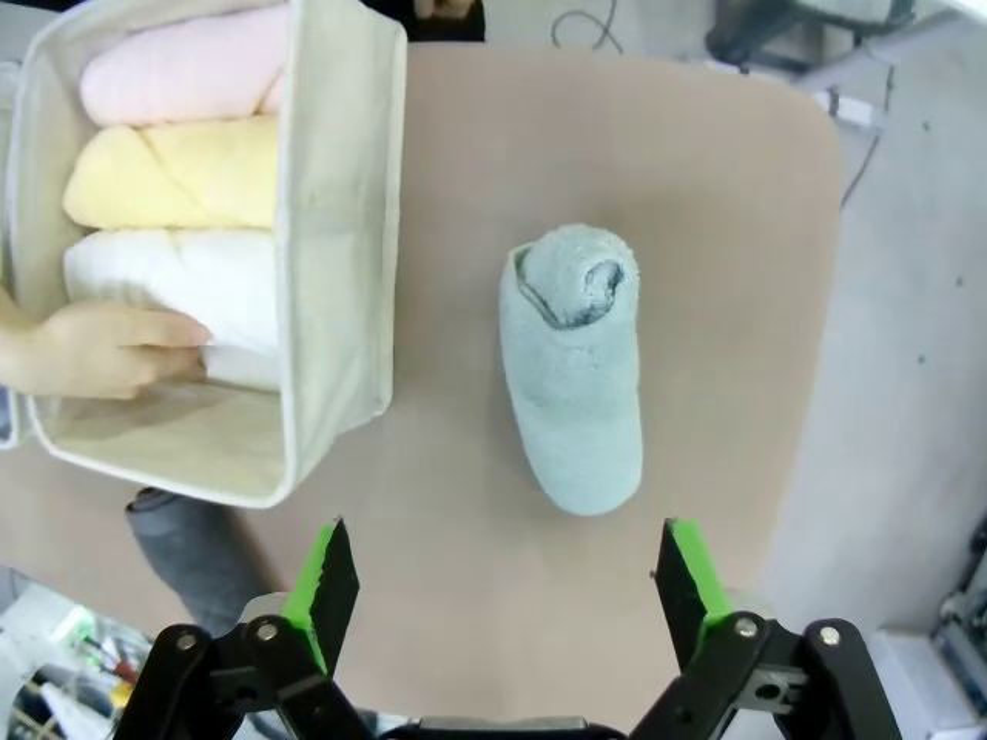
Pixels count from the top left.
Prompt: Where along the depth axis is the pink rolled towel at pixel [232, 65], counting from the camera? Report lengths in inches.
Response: About 10.3in from the camera.

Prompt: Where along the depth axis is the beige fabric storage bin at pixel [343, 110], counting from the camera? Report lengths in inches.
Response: 9.9in or so.

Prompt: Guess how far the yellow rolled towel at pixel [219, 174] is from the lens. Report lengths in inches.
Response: 11.3in or so.

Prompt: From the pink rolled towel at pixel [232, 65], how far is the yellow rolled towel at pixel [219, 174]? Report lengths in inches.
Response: I get 2.6in.

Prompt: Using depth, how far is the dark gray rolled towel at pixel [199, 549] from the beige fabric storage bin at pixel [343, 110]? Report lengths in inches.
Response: Around 13.6in.

